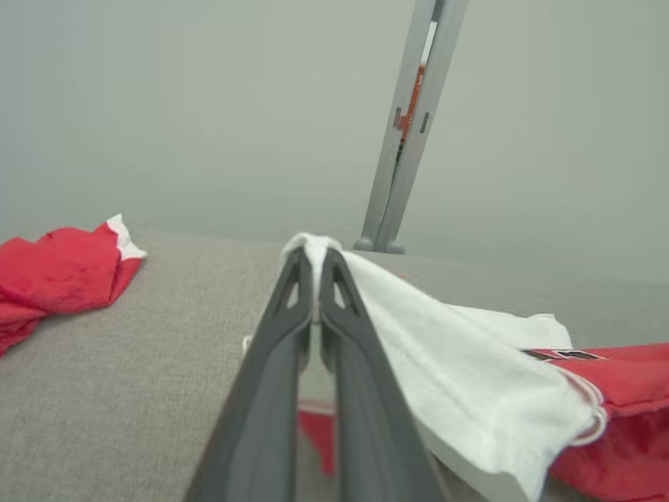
Comparing the point at (40, 497) and the point at (601, 329), the more distant object is the point at (601, 329).
The camera is separated from the point at (37, 400) by 0.212 m.
The point at (156, 88) and the point at (560, 150) differ in depth, and the closer of them is the point at (156, 88).
